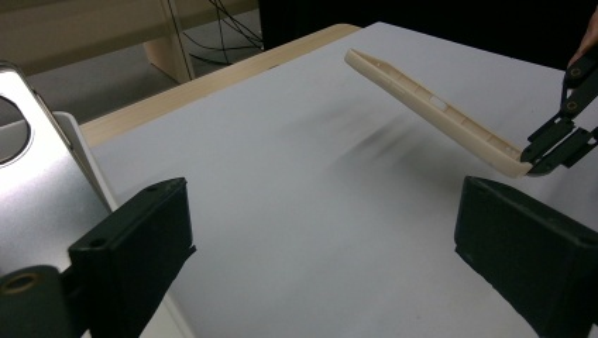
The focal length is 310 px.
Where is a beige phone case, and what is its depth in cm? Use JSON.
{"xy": [476, 138], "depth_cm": 20.6}
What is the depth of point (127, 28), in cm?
141.5
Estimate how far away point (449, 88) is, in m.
0.417
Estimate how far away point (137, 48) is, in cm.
223.9
